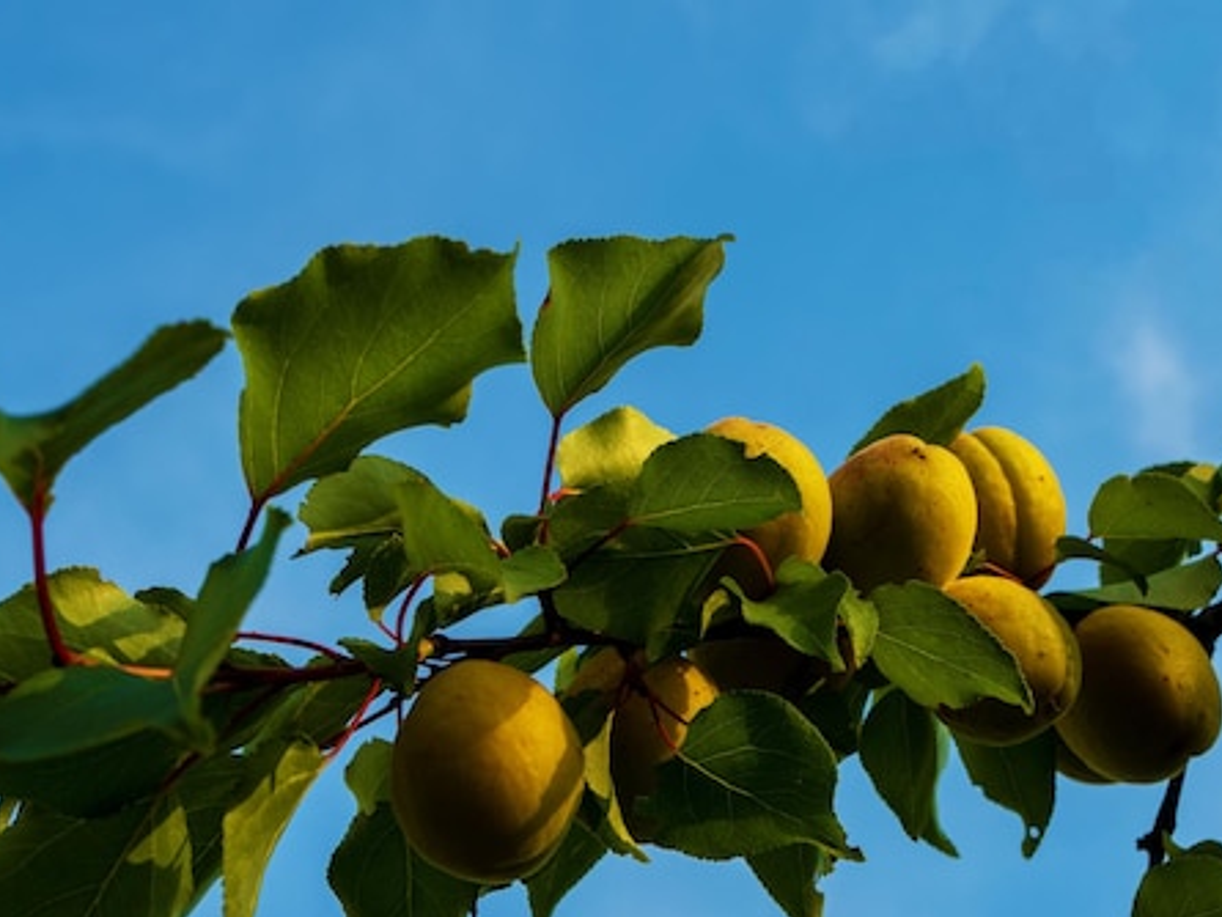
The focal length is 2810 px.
**Question:** How much distance separates the camera from the green leaf at 42,429?
**Answer:** 53.0 centimetres

**Question:** What's the depth to the yellow apricot at 484,772?
**Answer:** 60.2 centimetres

**Question:** How wide do my fingers need to spread to hold the yellow apricot at 484,772?
**Answer:** 4.2 centimetres

